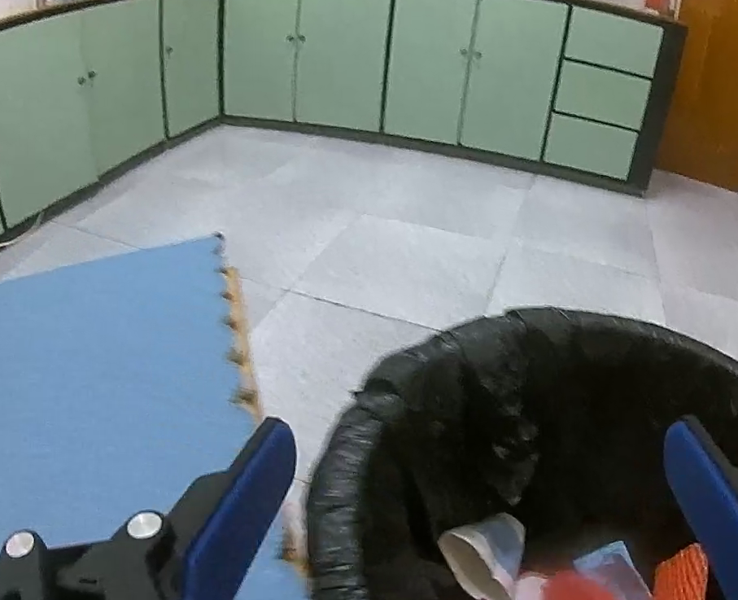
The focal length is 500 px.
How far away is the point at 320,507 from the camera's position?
0.694ft

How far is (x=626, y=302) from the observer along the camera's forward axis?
1233 millimetres

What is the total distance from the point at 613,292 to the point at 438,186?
800 millimetres

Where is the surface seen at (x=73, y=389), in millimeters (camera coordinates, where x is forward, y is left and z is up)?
(293, 204, -59)

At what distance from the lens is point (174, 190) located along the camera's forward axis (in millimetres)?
1793

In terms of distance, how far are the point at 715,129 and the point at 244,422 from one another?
8.585 feet

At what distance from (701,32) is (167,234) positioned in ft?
8.041

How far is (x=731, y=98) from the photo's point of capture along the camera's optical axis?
6.031ft

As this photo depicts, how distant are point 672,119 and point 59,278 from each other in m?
2.565

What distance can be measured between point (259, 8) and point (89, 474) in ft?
7.760

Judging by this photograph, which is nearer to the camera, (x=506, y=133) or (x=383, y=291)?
(x=383, y=291)

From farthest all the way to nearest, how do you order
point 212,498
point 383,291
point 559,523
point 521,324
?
1. point 383,291
2. point 559,523
3. point 521,324
4. point 212,498

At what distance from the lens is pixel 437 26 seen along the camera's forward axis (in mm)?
1803

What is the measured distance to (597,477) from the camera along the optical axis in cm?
35.7

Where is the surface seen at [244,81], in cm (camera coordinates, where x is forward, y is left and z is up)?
(230.5, 67.2, 107.2)

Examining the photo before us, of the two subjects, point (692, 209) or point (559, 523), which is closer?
point (559, 523)

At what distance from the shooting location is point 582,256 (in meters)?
1.430

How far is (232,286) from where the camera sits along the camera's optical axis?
39.3 cm

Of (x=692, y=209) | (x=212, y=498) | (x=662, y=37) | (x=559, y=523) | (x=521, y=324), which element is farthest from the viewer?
(x=692, y=209)

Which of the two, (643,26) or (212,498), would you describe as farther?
(643,26)

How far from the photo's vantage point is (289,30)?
2.062 meters

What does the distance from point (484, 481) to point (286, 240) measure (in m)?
1.230

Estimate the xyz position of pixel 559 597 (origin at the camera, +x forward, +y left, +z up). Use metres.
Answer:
(0.303, -0.128, -0.222)
